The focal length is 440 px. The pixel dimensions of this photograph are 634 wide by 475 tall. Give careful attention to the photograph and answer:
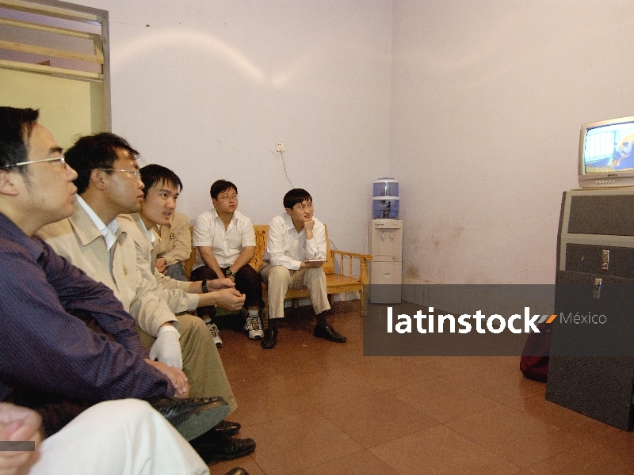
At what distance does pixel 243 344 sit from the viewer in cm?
332

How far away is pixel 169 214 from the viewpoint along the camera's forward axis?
2.41 meters

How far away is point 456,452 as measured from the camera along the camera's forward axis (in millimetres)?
1801

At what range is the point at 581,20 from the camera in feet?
10.2

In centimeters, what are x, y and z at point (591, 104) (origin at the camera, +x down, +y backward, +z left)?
(-94, -305, -193)

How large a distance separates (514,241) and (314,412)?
7.71 ft

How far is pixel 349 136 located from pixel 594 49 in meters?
2.36

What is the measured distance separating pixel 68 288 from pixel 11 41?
3085 mm

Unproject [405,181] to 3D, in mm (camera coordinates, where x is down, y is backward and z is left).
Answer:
(-608, -4764, -963)

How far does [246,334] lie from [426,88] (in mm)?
3006

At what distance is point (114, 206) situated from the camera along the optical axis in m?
1.72

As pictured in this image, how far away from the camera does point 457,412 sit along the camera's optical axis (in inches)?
84.9

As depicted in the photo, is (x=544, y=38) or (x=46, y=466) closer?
(x=46, y=466)

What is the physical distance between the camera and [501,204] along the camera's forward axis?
3.73m

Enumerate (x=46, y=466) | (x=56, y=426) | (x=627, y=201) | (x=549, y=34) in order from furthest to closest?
(x=549, y=34) → (x=627, y=201) → (x=56, y=426) → (x=46, y=466)

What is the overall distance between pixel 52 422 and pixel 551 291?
3344mm

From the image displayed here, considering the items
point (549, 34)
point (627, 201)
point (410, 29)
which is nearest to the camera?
point (627, 201)

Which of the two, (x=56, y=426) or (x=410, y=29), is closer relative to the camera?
(x=56, y=426)

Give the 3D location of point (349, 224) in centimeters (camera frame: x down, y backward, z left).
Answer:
(-14, -483, -36)

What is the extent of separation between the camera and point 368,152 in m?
4.88

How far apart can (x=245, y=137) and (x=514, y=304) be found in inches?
112

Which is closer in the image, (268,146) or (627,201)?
(627,201)

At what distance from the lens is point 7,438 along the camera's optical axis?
2.41 feet
